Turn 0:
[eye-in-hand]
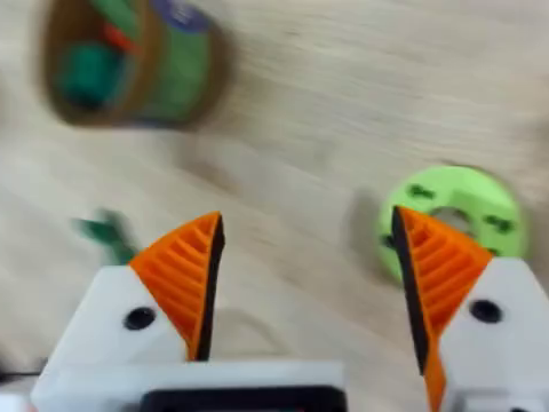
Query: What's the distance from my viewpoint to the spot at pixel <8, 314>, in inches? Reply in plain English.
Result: Approximately 23.5 inches.
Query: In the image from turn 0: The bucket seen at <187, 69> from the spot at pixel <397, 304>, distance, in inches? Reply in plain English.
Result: I get 9.8 inches.
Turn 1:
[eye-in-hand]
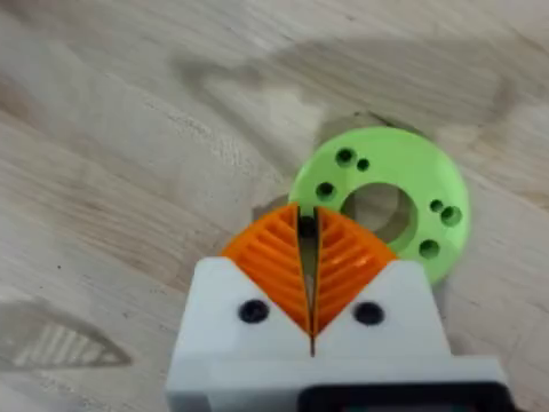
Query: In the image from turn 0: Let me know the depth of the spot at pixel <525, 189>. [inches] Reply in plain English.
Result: I'd estimate 10.0 inches.
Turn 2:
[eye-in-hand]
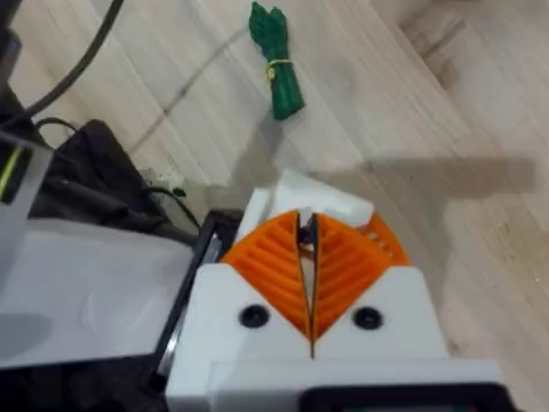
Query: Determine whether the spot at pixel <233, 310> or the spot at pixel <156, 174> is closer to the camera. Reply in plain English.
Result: The closer one is the spot at pixel <233, 310>.
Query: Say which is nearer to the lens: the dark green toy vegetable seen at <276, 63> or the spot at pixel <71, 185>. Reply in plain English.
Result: That's the spot at pixel <71, 185>.
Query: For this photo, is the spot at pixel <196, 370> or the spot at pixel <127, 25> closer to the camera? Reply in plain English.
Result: the spot at pixel <196, 370>
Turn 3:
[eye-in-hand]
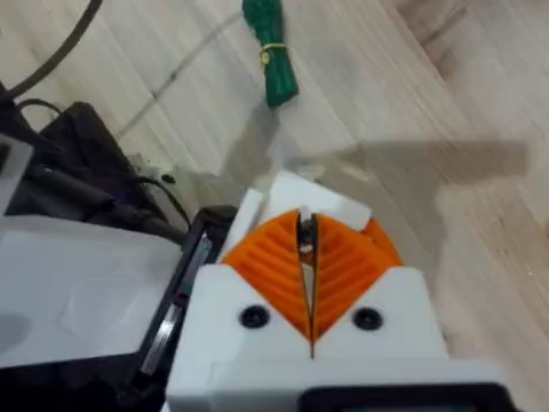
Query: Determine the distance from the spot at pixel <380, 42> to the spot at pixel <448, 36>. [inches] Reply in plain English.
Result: 2.3 inches or so.
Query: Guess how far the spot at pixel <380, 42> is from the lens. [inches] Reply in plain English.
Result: 14.1 inches, roughly.
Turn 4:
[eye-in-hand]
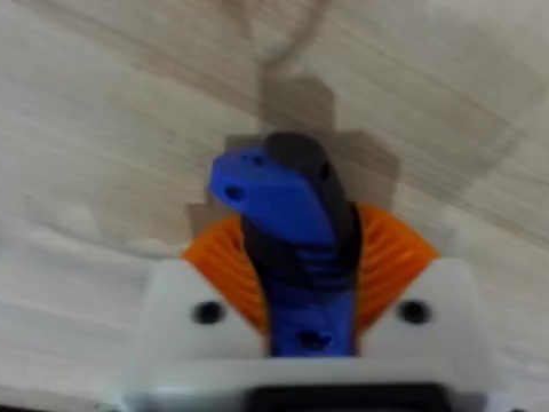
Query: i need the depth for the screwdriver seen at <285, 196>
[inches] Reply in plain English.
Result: Approximately 6.4 inches.
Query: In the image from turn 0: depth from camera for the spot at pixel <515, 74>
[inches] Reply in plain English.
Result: 10.1 inches.
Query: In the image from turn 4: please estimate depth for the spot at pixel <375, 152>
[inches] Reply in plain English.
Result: Estimated at 7.1 inches.
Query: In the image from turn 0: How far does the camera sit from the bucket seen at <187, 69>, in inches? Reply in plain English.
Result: 13.6 inches from the camera.
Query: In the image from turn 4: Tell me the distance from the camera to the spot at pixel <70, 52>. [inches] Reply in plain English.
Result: Roughly 5.9 inches.
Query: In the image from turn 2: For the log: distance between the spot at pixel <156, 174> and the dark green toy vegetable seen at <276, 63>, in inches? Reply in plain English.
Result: That's roughly 6.6 inches.
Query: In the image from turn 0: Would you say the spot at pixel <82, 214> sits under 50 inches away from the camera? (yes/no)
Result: yes
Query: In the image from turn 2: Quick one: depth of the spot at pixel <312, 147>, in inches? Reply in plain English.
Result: Around 15.5 inches.
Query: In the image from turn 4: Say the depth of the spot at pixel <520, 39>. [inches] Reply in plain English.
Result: It's about 6.1 inches away.
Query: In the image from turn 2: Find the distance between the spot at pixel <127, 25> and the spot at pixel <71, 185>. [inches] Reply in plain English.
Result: Roughly 9.7 inches.
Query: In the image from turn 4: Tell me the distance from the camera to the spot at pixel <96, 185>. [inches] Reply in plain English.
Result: Maybe 7.1 inches.
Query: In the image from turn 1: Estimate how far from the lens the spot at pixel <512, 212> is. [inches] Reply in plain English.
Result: Estimated at 8.3 inches.
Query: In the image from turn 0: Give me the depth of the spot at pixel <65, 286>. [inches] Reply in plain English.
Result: Close to 20.8 inches.
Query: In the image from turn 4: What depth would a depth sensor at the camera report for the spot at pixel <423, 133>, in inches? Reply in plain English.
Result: Roughly 6.9 inches.
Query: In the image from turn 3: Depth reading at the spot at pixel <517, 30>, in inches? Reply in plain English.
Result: I'd estimate 13.1 inches.
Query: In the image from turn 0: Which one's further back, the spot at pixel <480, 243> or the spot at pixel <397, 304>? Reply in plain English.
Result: The spot at pixel <397, 304> is farther.
